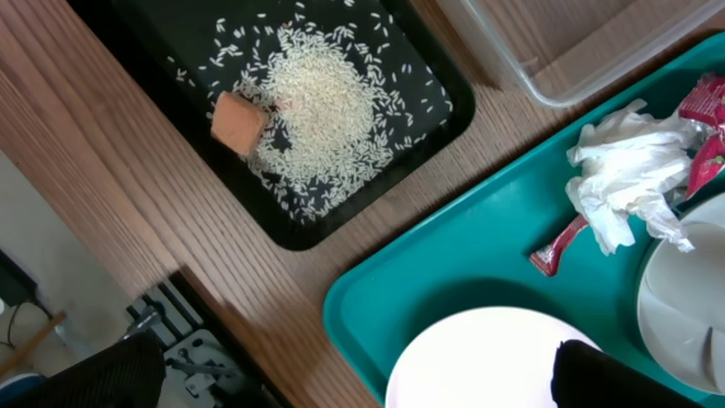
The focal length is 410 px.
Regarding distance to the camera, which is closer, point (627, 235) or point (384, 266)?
point (627, 235)

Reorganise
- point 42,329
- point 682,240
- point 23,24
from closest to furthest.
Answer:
point 682,240 < point 23,24 < point 42,329

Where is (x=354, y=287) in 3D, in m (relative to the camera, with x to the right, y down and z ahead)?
(-0.007, 0.075, 0.367)

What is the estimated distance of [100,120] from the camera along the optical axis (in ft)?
1.149

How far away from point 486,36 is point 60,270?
1.528m

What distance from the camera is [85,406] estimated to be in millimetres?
69

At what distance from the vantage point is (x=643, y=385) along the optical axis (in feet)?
0.229

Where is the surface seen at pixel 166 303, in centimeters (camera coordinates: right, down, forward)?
(-17.5, 8.9, 36.5)

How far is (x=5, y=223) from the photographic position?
4.227ft

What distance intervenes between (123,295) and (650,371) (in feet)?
4.587

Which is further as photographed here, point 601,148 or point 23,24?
point 23,24

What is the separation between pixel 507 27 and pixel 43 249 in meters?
1.520

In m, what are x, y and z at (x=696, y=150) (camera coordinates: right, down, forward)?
(0.227, -0.036, 0.280)

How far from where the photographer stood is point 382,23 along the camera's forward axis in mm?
318

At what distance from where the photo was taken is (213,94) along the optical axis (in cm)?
33.8

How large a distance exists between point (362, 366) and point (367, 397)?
4.7 centimetres

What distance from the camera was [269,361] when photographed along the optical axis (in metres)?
0.394

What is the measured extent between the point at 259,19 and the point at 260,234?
0.579 feet

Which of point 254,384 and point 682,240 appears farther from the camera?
point 254,384

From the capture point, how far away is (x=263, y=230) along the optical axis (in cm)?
36.5

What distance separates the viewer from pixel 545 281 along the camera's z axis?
35.7 cm

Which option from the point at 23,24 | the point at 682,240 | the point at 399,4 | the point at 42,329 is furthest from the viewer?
the point at 42,329

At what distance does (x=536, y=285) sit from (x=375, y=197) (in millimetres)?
161
